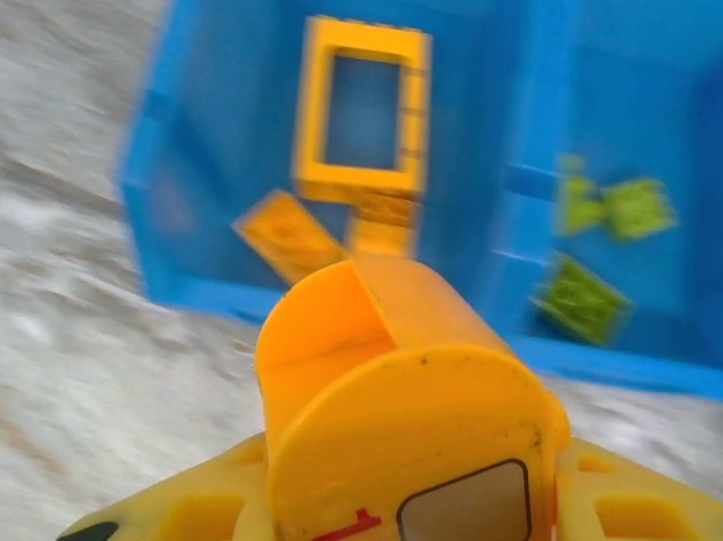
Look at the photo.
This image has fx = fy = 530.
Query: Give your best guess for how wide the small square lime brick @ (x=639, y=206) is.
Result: about 3.8 centimetres
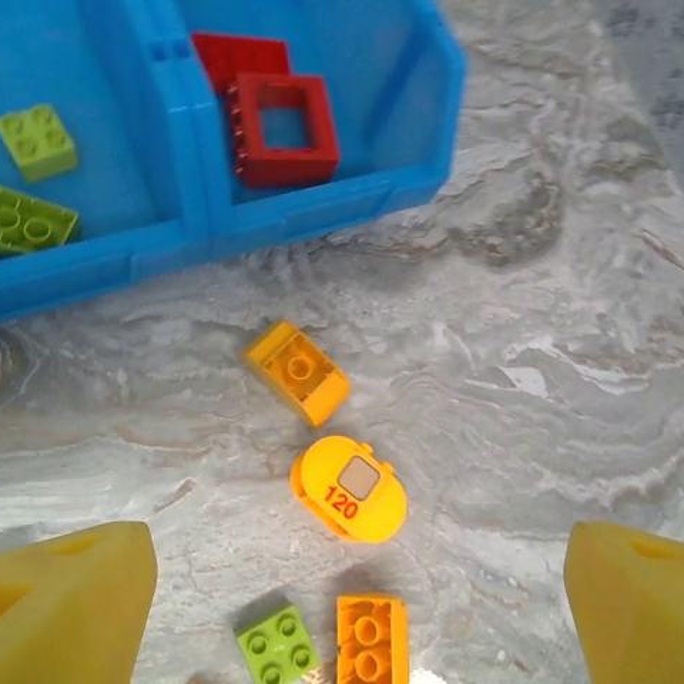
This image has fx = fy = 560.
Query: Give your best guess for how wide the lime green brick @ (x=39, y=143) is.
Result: about 3.3 centimetres
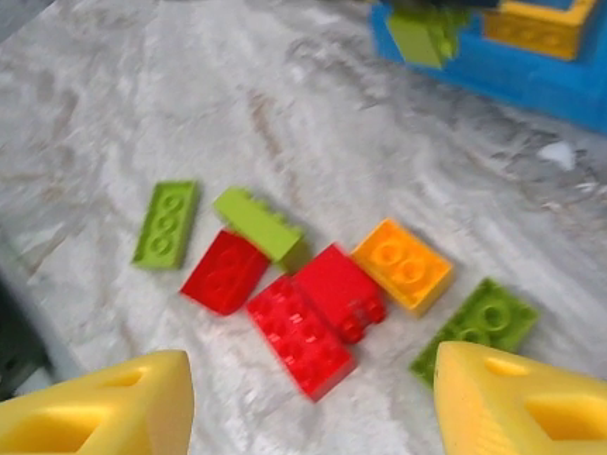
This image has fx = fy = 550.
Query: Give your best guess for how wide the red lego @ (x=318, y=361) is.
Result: about 2.9 centimetres
